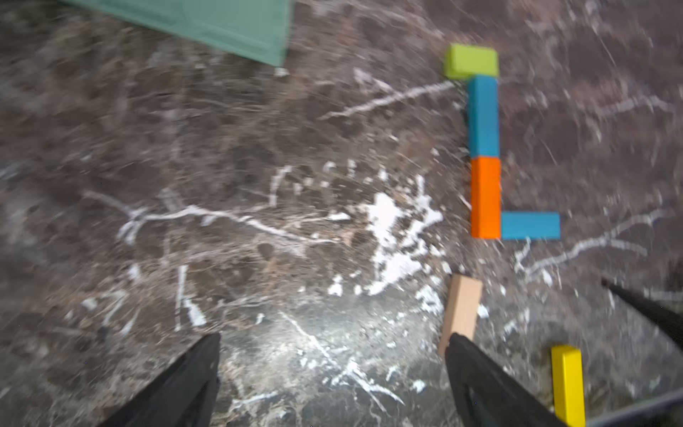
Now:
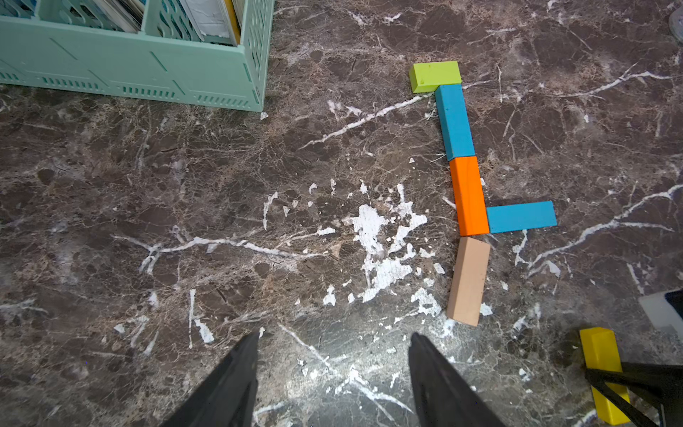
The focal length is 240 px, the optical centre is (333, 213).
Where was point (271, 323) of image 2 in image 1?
[271, 310]
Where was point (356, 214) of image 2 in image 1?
[373, 201]
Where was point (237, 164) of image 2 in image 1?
[245, 126]
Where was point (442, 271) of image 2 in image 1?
[449, 271]
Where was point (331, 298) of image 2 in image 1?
[337, 288]
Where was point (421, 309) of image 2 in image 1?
[424, 306]
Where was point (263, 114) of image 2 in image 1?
[280, 70]
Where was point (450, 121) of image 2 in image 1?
[481, 116]
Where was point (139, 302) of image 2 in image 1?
[116, 275]
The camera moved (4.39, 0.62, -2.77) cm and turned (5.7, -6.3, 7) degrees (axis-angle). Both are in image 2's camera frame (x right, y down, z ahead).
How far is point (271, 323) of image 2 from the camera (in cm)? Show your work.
Match in image 1: (271, 310)
Lens distortion: small
Corrected for the turn = (271, 310) rotated by (-5.7, 6.3, -7) degrees = (310, 342)
Parallax in x = 310 − 271 = 39 px
Pixels from centre = 310 − 333 = -23 px
Depth = (focal length × move right − pixels from centre × move ahead) / parallax = (240 × 4.39 − (-23) × (-2.77)) / 39 = (1053.6 − 63.71) / 39 = 989.89 / 39 = 25.4 cm
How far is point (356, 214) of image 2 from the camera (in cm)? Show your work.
Match in image 1: (373, 201)
Lens distortion: small
Corrected for the turn = (373, 201) rotated by (-5.7, 6.3, -7) degrees = (400, 218)
Parallax in x = 400 − 356 = 44 px
Pixels from centre = 400 − 333 = 67 px
Depth = (focal length × move right − pixels from centre × move ahead) / parallax = (240 × 4.39 − 67 × (-2.77)) / 44 = (1053.6 − (-185.59)) / 44 = 1239.19 / 44 = 28.2 cm
